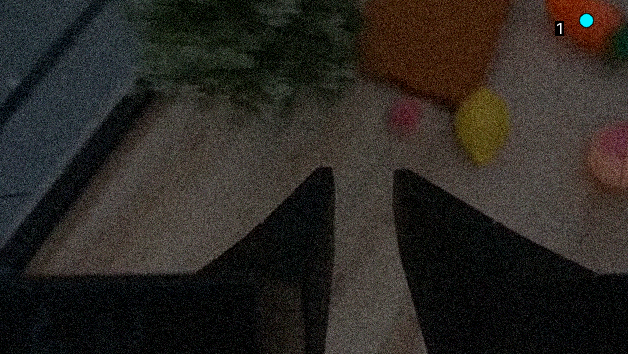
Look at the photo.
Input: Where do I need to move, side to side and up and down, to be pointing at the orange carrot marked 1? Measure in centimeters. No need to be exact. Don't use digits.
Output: Right by twenty-two centimetres, up by one centimetre.
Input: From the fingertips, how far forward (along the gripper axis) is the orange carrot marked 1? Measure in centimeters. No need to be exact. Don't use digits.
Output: Twenty-nine centimetres.
